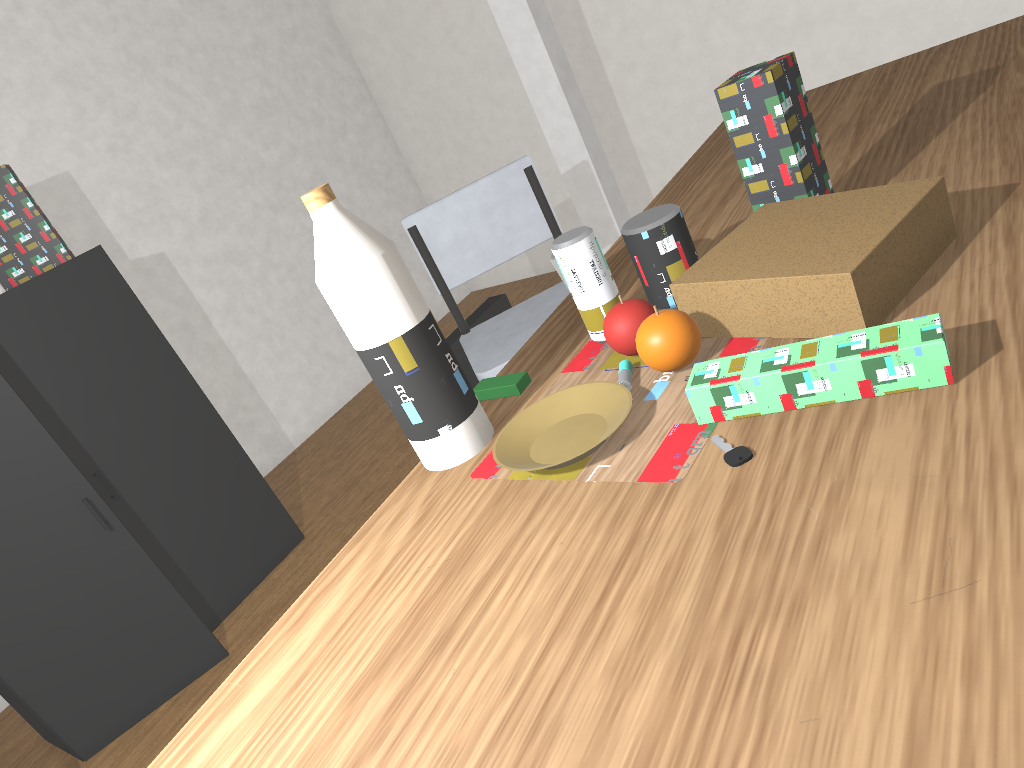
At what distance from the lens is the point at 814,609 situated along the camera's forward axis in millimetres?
435

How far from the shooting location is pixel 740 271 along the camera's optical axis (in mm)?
737

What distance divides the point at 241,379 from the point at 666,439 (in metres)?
2.973

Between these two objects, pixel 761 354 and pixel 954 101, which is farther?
pixel 954 101

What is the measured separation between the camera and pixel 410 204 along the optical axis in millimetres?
4217

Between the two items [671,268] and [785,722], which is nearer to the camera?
[785,722]

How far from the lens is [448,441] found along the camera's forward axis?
78.4 cm

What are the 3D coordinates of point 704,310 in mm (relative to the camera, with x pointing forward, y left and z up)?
(776, -200, 76)

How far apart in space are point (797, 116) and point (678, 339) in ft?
1.049

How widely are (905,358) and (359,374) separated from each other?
343.6cm

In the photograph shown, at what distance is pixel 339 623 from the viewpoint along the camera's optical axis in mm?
637

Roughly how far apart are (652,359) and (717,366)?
9.9 cm

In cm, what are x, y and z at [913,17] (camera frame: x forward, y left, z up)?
(268.4, -144.3, 131.7)

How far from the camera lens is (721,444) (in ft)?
2.010

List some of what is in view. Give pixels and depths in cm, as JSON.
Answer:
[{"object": "bottle", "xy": [395, 335], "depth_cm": 73.7}, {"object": "battery", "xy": [625, 374], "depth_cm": 77.4}]

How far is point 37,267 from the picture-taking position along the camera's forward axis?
7.071 ft

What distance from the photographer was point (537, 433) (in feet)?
2.511

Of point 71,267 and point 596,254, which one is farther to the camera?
point 71,267
